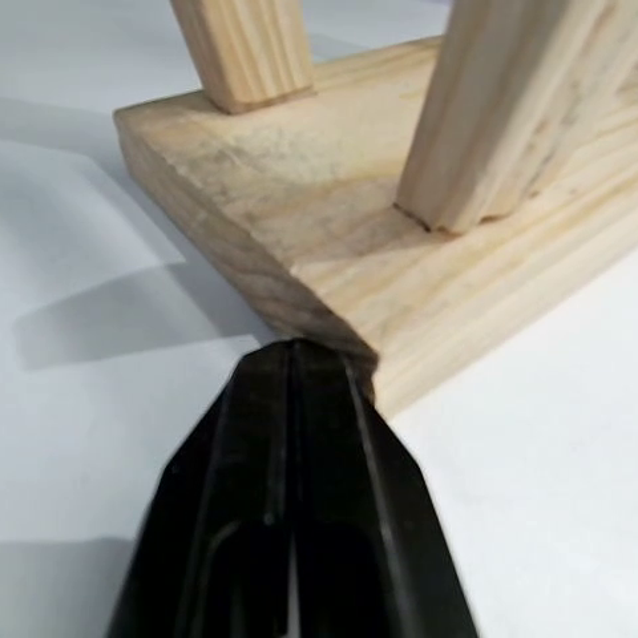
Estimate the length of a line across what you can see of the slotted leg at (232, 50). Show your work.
True size ≈ 4.2 cm
Endpoints: (192, 59), (306, 36)
Size in the image = √((306 - 192)² + (59 - 36)²) = 116 px
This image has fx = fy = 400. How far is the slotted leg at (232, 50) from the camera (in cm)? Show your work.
Distance = focal length · true size / size in the image = 400 · 4.2 / 116 = 14.5 cm
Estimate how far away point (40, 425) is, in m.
0.097
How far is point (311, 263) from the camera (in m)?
0.089
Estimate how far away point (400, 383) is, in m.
0.087
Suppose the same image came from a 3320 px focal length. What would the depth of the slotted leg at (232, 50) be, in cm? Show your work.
Distance = focal length · true size / size in the image = 3320 · 4.2 / 116 = 120.2 cm
